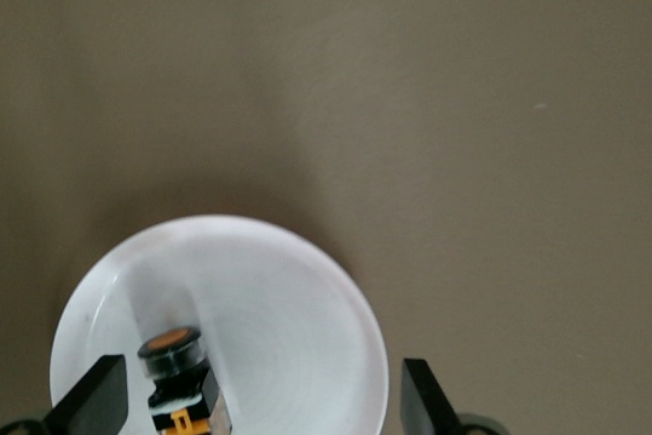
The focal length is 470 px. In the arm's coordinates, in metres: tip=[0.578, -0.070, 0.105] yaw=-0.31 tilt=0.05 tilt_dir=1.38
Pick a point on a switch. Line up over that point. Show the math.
Switch: pixel (182, 393)
Going straight down, the gripper lands at: (279, 293)
Gap right in the image: about -0.049 m
Gap up in the image: about -0.043 m
Image right, in the arm's axes = (cos(yaw), sin(yaw)) = (cos(-0.31), sin(-0.31)) = (0.952, -0.305)
Image up, in the arm's axes = (-sin(yaw), cos(yaw)) = (0.305, 0.952)
Move = gap right * image right + gap up * image up = -0.049 * (0.952, -0.305) + (-0.043) * (0.305, 0.952) = (-0.060, -0.026) m
Target = tip + move = (0.578, -0.070) + (-0.060, -0.026) = (0.518, -0.096) m
Distance to move = sqrt((-0.060)^2 + (-0.026)^2) = 0.065 m
Lined up to begin with (within 0.02 m)? 0.065 >= 0.02, so no
